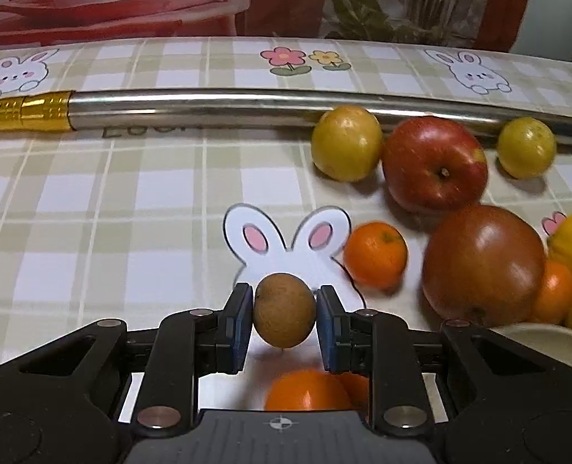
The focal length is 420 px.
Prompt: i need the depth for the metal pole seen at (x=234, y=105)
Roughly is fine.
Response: approx. 0.27 m

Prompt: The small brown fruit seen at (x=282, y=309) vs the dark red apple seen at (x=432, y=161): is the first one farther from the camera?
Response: no

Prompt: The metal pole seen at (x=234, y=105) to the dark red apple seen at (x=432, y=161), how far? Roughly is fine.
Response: approx. 0.14 m

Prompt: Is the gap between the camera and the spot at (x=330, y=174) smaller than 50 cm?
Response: yes

